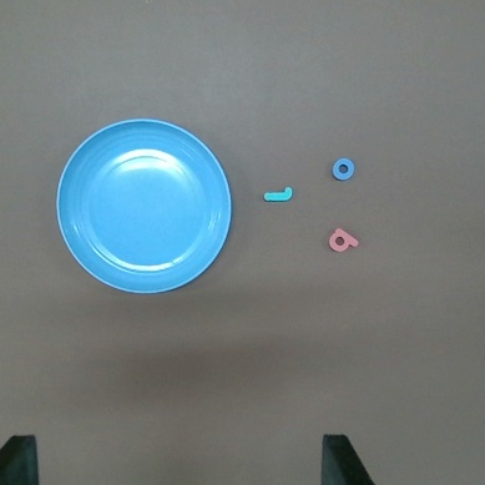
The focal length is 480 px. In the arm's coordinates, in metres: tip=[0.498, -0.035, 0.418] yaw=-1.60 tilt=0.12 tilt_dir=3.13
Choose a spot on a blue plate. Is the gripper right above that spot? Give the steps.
Blue plate: pixel (145, 222)
Spot straight below the gripper: (202, 241)
Error right in the image ≈ -0.067 m
Error up in the image ≈ 0.023 m
Image right, in the arm's axes = (cos(yaw), sin(yaw)) = (cos(-1.60), sin(-1.60)) = (-0.029, -1.000)
Image up, in the arm's axes = (-sin(yaw), cos(yaw)) = (1.000, -0.029)
Move = error right · image right + error up · image up = -0.067 · (-0.029, -1.000) + 0.023 · (1.000, -0.029) = (0.025, 0.066) m
Target = tip + move = (0.498, -0.035) + (0.025, 0.066) = (0.523, 0.031) m
Length of the move = √(0.025² + 0.066²) = 0.071 m
Lined up (within 0.02 m)? 0.071 ≥ 0.02, so no
